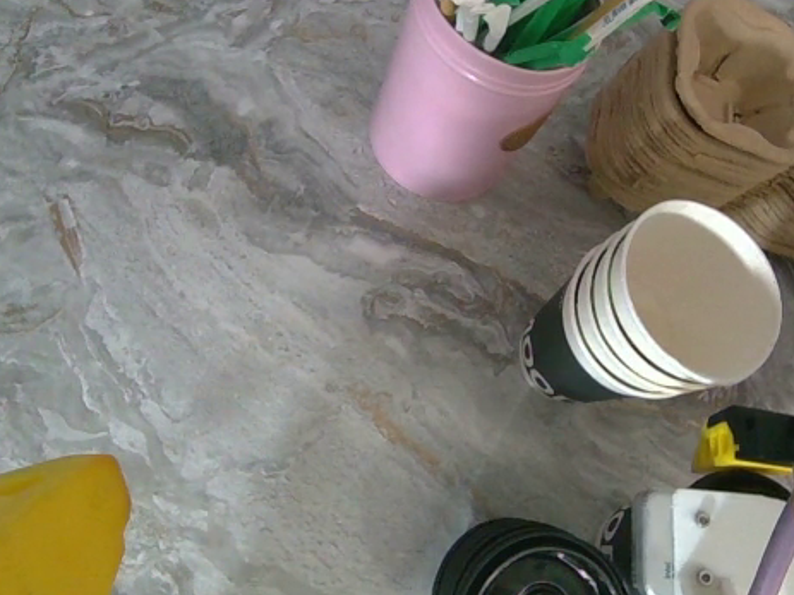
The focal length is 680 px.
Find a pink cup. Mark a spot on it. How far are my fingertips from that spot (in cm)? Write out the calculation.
Where the fingertips would meet: pixel (458, 489), depth ≈ 9.3 cm
Pink cup: pixel (458, 110), depth ≈ 37.9 cm
Forward = object depth − fingertip depth = 37.9 − 9.3 = 28.6 cm
Right of the fingertips ≈ 0.4 cm
Down from the fingertips ≈ -10.6 cm
Total distance = √(forward² + right² + down²) = √(28.6² + 0.4² + (-10.6)²) = 30.5 cm
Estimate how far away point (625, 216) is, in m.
0.514
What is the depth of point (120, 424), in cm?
37.0
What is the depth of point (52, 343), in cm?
37.5
